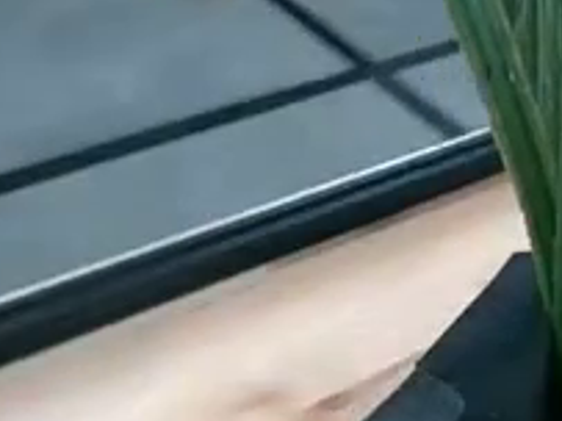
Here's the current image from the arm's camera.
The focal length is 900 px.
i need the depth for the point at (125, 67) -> About 244.3cm from the camera.
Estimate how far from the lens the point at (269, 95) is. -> It's about 232.8cm away.
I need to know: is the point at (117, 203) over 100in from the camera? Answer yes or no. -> No
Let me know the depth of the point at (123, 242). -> Roughly 188.7cm.
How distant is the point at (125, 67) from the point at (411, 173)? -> About 198.6cm apart.
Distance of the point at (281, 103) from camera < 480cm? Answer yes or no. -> Yes
